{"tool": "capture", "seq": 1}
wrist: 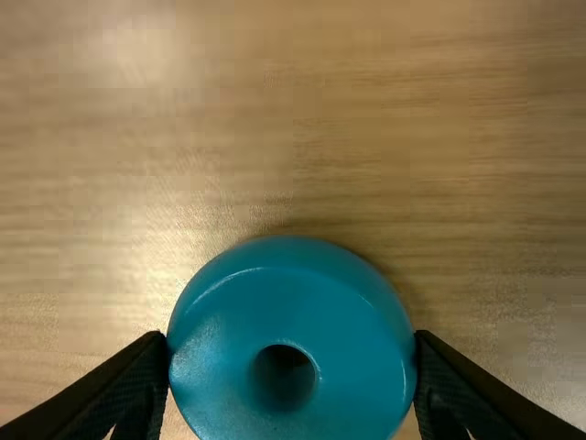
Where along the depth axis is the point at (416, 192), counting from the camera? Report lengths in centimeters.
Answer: Roughly 9.2 cm
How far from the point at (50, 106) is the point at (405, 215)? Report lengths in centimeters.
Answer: Roughly 10.6 cm
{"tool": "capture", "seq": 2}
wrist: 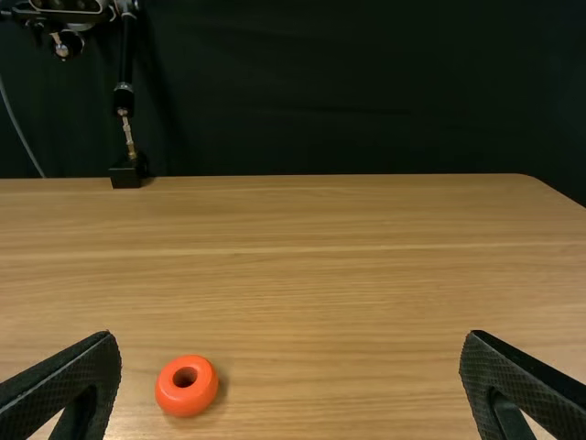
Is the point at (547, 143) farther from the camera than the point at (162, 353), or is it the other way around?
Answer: The point at (547, 143)
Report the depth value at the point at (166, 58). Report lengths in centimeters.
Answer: Roughly 62.8 cm
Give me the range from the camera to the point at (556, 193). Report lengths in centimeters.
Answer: Roughly 56.7 cm
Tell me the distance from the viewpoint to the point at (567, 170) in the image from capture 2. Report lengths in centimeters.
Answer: Roughly 69.5 cm
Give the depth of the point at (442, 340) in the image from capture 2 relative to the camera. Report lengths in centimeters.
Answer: Roughly 30.5 cm
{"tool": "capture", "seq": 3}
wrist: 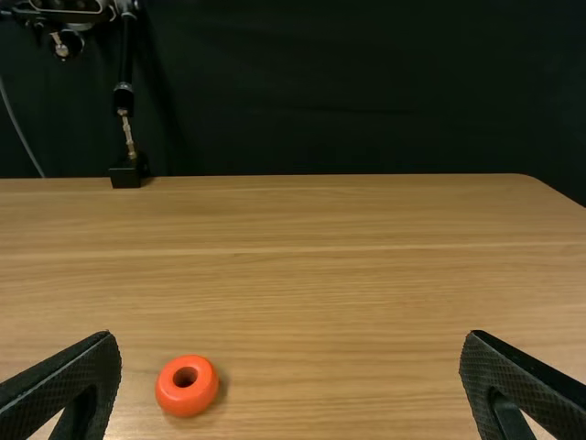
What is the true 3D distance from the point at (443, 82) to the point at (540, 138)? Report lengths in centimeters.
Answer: Roughly 22.7 cm
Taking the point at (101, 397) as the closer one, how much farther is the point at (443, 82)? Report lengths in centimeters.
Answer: Roughly 54.4 cm
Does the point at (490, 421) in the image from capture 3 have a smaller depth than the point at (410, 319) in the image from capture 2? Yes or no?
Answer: Yes
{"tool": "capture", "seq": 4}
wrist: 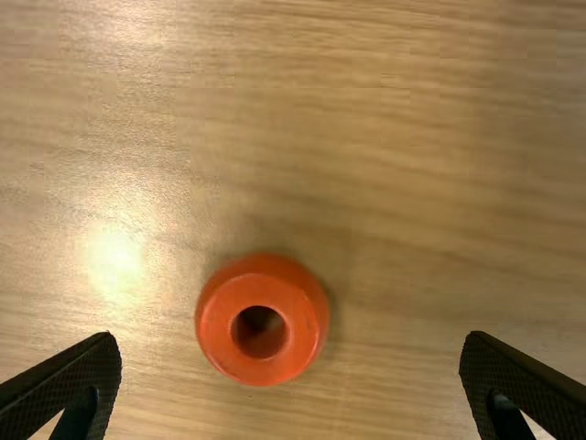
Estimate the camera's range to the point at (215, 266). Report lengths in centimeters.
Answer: Roughly 12.7 cm
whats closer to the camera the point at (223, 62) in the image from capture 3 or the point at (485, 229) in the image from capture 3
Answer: The point at (485, 229) in the image from capture 3
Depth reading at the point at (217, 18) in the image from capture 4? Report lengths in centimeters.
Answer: Roughly 11.5 cm
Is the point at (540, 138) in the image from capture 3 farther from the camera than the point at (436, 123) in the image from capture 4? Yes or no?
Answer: Yes
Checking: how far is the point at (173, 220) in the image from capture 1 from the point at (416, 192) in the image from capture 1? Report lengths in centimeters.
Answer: Roughly 6.8 cm
